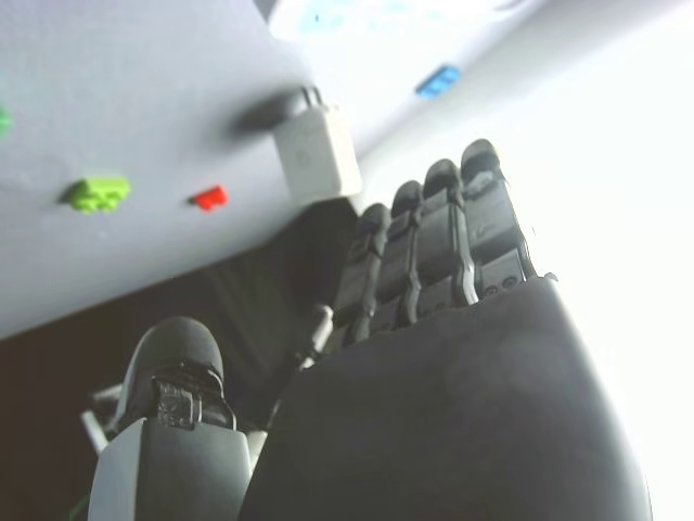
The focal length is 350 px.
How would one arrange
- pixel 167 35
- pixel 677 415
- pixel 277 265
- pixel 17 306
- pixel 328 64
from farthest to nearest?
pixel 277 265 → pixel 677 415 → pixel 17 306 → pixel 328 64 → pixel 167 35

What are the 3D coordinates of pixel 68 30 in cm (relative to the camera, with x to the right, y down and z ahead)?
(-13.3, -10.7, 15.2)

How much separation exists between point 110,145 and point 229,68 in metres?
0.10

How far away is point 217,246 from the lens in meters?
0.67

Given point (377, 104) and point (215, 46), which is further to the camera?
point (377, 104)

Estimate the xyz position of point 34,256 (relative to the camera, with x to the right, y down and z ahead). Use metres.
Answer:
(-0.309, -0.013, 0.320)

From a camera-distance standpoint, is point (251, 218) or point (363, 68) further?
point (251, 218)

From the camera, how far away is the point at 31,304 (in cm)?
42.2

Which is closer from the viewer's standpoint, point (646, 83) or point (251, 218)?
point (646, 83)

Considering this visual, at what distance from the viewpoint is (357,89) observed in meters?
0.37

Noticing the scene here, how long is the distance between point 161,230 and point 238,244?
33.5 centimetres

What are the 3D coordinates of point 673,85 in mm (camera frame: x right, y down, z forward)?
(400, -242, 447)

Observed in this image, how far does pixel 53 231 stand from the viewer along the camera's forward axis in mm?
299

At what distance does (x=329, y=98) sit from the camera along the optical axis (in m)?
0.35

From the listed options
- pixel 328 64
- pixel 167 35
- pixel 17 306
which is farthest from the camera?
pixel 17 306

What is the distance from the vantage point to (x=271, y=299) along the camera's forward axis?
92.6 cm

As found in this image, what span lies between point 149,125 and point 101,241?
198 mm

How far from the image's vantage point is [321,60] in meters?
0.28

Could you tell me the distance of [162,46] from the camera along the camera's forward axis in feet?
0.62

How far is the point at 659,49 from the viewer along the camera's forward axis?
43.2 cm

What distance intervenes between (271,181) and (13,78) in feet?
1.13

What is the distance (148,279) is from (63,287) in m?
0.19
